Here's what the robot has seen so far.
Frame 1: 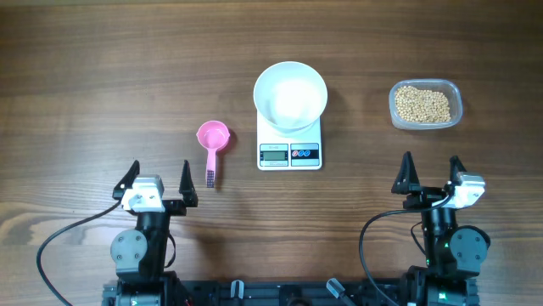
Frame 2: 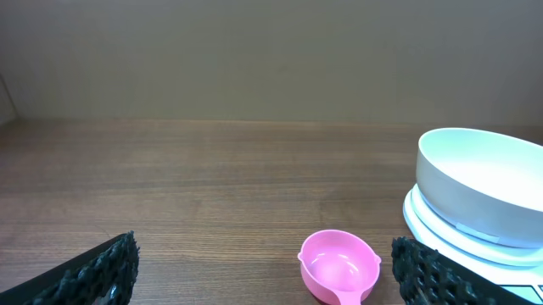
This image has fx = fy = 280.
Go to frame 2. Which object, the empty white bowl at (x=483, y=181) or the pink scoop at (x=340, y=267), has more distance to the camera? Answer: empty white bowl
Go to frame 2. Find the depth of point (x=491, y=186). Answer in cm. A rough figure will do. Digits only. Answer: 35
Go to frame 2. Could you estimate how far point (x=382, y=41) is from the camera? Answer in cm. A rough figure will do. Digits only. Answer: 54
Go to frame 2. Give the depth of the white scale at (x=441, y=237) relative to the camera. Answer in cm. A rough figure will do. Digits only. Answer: 30
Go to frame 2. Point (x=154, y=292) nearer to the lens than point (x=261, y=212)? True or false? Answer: true
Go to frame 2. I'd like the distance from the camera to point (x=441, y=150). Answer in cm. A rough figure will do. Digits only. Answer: 36
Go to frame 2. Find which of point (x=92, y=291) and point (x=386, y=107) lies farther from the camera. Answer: point (x=386, y=107)
